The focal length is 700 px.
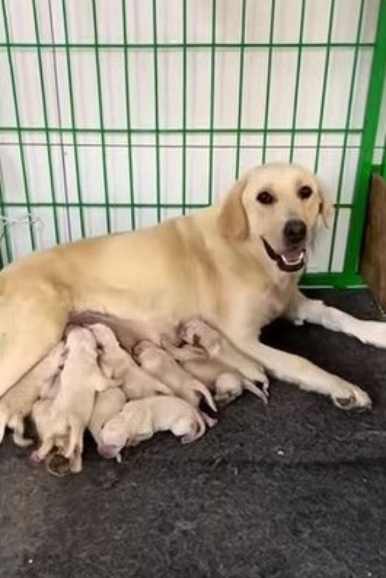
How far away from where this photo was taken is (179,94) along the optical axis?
1991 mm

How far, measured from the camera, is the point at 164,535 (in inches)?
53.1

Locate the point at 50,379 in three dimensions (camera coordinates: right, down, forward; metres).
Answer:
(-0.33, 0.21, 1.62)

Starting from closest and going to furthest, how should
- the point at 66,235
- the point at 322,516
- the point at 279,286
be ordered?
1. the point at 322,516
2. the point at 279,286
3. the point at 66,235

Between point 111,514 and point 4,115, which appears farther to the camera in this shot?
point 4,115

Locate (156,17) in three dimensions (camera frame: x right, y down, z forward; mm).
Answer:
(-99, -730, 1888)

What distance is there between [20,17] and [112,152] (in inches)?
17.2

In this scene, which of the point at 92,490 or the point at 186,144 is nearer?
the point at 92,490

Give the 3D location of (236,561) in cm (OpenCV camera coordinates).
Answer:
(8, 50, 130)

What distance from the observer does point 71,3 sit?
187 centimetres

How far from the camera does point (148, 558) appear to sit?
130 centimetres

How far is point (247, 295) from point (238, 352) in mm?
146

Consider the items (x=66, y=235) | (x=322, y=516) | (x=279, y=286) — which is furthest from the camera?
(x=66, y=235)

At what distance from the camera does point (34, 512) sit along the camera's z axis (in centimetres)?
140

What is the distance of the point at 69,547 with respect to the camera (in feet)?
4.35

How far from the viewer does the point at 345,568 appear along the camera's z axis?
4.22 feet

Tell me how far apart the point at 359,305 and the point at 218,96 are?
0.75m

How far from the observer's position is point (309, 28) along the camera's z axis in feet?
6.27

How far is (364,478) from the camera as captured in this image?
1.48 metres

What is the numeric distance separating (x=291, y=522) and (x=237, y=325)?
56 cm

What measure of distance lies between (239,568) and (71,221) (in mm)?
1233

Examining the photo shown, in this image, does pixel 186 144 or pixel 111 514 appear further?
pixel 186 144
